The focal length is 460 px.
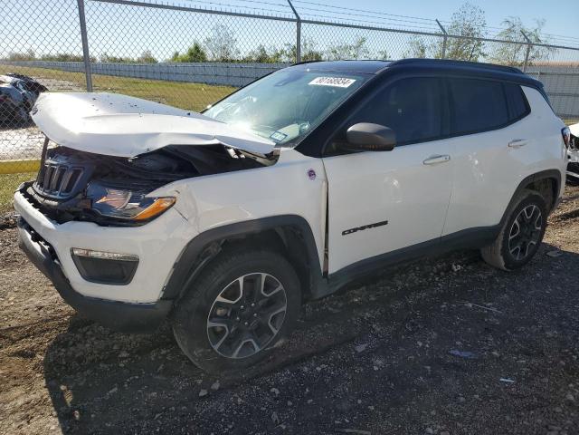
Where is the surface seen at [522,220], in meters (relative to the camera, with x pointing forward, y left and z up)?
(4.30, -2.16, -0.03)

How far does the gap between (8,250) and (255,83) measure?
2.85 metres

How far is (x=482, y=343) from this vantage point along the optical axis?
3.23 metres

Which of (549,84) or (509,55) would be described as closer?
(509,55)

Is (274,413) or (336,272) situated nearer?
(274,413)

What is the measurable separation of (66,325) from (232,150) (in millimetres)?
1762

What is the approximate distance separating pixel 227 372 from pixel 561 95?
18391 mm

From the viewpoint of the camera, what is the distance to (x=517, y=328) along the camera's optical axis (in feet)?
11.2

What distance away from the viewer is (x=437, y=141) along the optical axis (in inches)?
134

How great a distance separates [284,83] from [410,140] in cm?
109

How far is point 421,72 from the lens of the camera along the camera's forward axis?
3373 millimetres

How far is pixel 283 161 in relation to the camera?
8.77 feet

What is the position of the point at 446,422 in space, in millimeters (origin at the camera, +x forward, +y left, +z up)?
(2480, -839, -1096)

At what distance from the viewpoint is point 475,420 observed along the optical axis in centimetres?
250

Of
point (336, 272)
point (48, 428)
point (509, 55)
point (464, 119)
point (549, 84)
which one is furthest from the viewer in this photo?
point (549, 84)

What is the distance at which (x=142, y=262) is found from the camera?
7.59ft

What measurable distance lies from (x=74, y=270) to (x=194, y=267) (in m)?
0.61

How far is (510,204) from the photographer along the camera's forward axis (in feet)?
13.3

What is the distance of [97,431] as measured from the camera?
2354 millimetres

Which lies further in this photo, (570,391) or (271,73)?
(271,73)

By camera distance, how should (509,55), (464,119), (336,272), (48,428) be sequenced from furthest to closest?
(509,55), (464,119), (336,272), (48,428)

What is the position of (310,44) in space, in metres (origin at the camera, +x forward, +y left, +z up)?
(7.73, -0.35, 2.87)

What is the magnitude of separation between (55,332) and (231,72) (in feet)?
28.9
